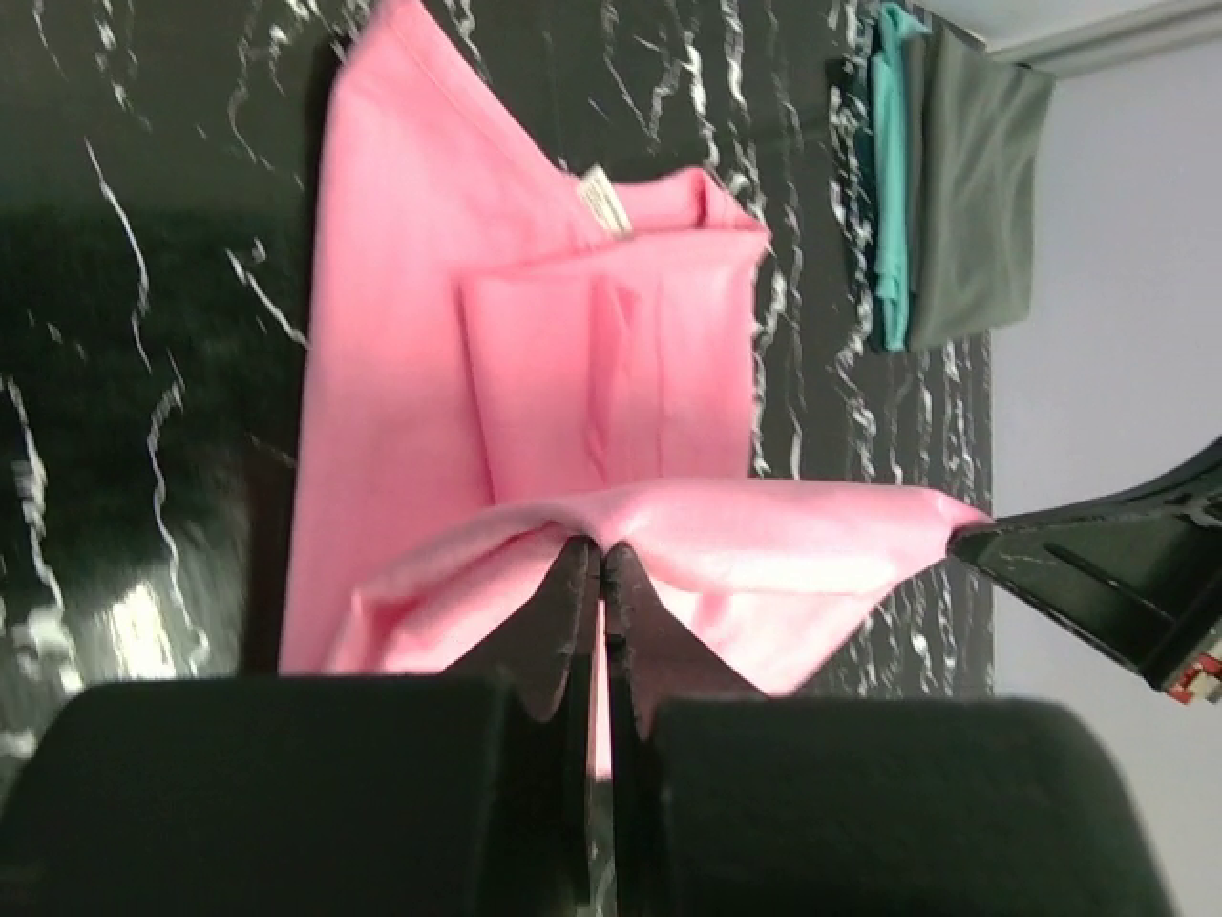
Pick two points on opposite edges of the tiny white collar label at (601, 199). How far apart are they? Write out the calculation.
Actual span: about 2.7 cm
Endpoints: (586, 175), (623, 235)
Span in the image = sqrt((623 - 586)^2 + (235 - 175)^2) = 70 px
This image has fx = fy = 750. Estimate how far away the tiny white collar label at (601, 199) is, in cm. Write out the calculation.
Distance = focal length * actual span / span in the image = 750 * 2.7 / 70 = 28.9 cm
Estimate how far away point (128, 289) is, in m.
0.186
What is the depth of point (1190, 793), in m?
0.699
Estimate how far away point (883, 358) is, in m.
0.506
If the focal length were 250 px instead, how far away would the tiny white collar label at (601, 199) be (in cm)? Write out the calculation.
Distance = focal length * actual span / span in the image = 250 * 2.7 / 70 = 9.6 cm
